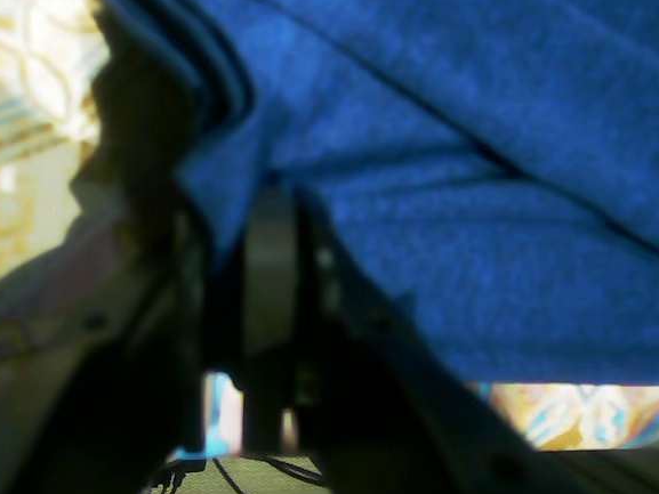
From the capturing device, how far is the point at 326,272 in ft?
0.316

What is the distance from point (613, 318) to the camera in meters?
0.179

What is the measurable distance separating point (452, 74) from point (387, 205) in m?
0.030

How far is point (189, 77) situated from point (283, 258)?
39 millimetres

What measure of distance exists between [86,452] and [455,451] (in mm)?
45

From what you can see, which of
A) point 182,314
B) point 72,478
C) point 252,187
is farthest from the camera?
point 252,187

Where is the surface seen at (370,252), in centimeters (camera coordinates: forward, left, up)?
(13.6, -0.8, -0.1)

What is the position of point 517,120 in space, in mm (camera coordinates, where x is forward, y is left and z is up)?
(143, -40, 28)

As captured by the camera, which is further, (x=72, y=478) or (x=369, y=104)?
(x=369, y=104)

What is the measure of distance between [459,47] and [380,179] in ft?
0.103

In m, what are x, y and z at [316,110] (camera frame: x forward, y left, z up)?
(0.124, 0.003, 0.027)

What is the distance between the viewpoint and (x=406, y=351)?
82mm

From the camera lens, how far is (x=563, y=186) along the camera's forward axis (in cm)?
15.4

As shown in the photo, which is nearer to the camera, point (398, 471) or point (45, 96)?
point (398, 471)

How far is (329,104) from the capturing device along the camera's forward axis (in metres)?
0.125

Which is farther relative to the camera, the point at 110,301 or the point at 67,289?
the point at 67,289

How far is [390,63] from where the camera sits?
127 millimetres

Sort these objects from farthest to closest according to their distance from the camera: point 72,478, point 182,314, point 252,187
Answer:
point 252,187
point 182,314
point 72,478

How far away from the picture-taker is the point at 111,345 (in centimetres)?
8.0

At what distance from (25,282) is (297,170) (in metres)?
0.057

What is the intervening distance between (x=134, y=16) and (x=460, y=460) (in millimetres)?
89

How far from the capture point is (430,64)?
13.1 cm

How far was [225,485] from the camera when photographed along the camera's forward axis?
3.454 ft
